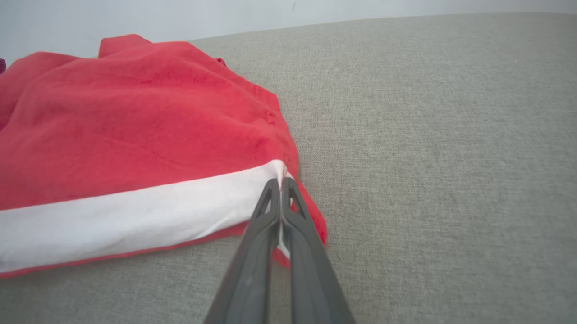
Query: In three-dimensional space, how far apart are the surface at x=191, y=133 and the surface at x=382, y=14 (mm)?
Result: 508mm
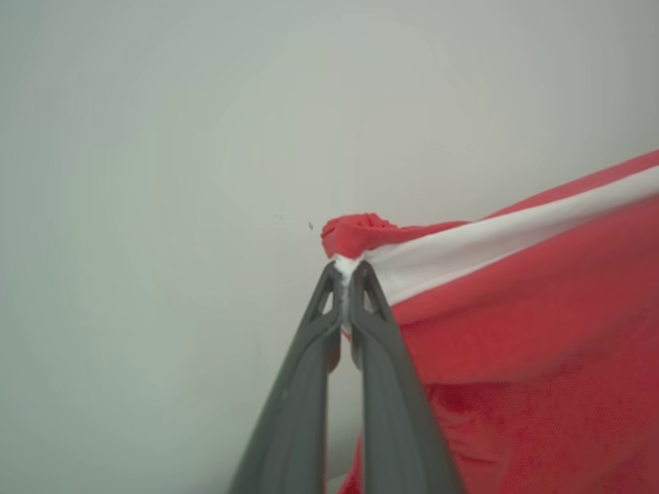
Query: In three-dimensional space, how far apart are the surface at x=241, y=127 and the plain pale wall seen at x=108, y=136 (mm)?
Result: 110mm
